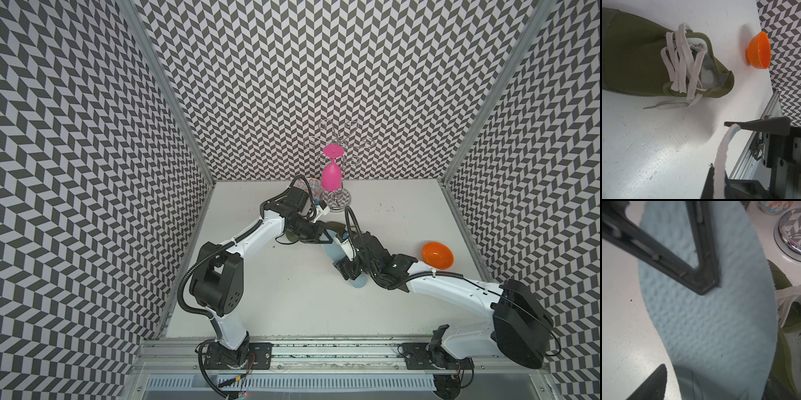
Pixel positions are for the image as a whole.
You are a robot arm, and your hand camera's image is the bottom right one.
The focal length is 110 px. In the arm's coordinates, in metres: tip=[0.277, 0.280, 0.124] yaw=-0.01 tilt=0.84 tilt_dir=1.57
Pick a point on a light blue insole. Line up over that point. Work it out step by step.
Light blue insole: pixel (707, 321)
Going straight down, the gripper lands at: (701, 358)
Gap right in the picture ≈ 0.000 m
Gap up in the picture ≈ 0.027 m
Picture right, in the arm's axes = (cos(yaw), sin(yaw)) = (cos(-0.01), sin(-0.01)) = (1.000, -0.010)
Picture up, in the arm's axes = (-sin(yaw), cos(yaw)) = (0.010, 1.000)
Move = gap right × picture right + gap up × picture up = 0.000 × (1.000, -0.010) + 0.027 × (0.010, 1.000) = (0.000, 0.027) m
New position = tip + move = (0.277, 0.280) + (0.000, 0.027) = (0.277, 0.307) m
Distance to move = √(0.000² + 0.027²) = 0.027 m
Already lined up (within 0.02 m)? 0.027 ≥ 0.02, so no
